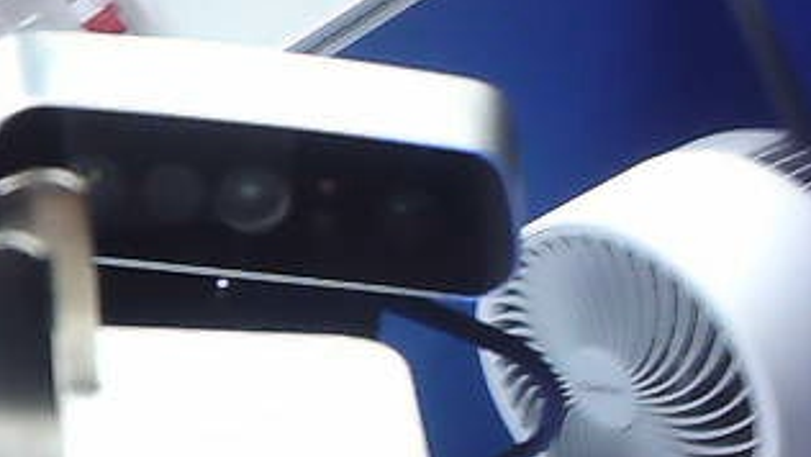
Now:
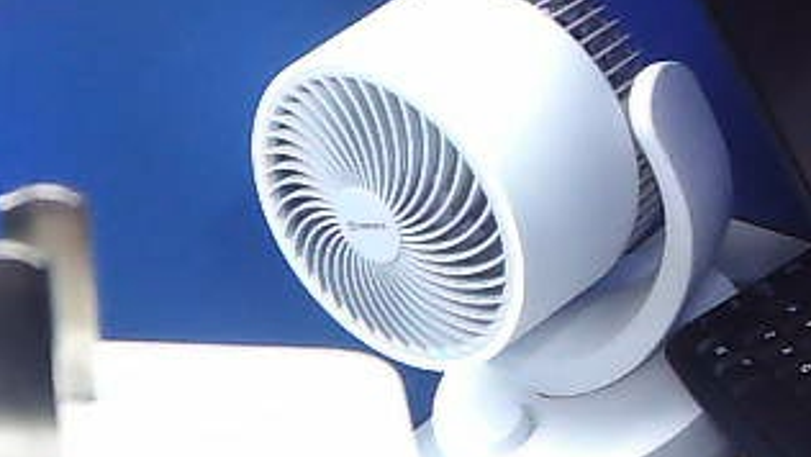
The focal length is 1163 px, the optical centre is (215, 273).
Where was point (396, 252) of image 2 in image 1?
[632, 418]
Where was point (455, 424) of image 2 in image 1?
out of view
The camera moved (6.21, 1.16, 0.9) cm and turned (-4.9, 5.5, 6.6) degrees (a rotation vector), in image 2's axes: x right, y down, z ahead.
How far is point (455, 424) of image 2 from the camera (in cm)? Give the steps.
In image 1: out of view, so can't triangulate
Estimated depth ≈ 70.5 cm
